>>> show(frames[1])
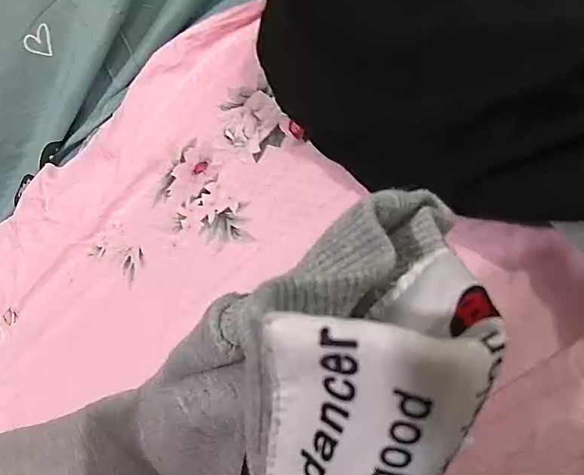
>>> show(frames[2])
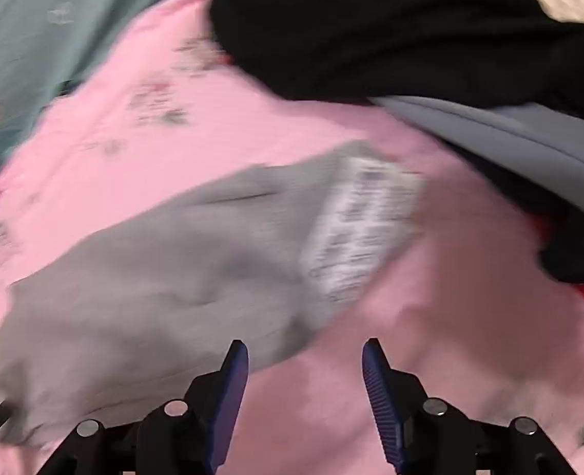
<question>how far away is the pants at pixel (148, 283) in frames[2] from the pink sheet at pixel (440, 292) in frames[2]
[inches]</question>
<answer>8.1 in.</answer>
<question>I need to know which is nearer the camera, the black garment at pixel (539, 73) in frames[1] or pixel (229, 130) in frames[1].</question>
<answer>The black garment at pixel (539, 73) in frames[1].</answer>
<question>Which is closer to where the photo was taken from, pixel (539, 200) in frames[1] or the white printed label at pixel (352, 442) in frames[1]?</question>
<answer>The white printed label at pixel (352, 442) in frames[1].</answer>
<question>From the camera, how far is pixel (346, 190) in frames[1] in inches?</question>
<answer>12.0 in.</answer>
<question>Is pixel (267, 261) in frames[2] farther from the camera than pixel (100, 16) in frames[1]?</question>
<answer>No.</answer>
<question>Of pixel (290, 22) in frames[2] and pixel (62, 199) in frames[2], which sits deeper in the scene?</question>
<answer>Pixel (62, 199) in frames[2].</answer>
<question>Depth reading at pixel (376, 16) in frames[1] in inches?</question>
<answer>10.3 in.</answer>
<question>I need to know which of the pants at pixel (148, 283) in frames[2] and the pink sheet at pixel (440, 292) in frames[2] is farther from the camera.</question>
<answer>The pants.</answer>
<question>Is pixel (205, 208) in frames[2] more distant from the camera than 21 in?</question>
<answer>No.</answer>
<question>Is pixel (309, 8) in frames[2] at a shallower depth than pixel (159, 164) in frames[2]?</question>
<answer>Yes.</answer>
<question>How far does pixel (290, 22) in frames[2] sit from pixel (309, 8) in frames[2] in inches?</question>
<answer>0.9 in.</answer>
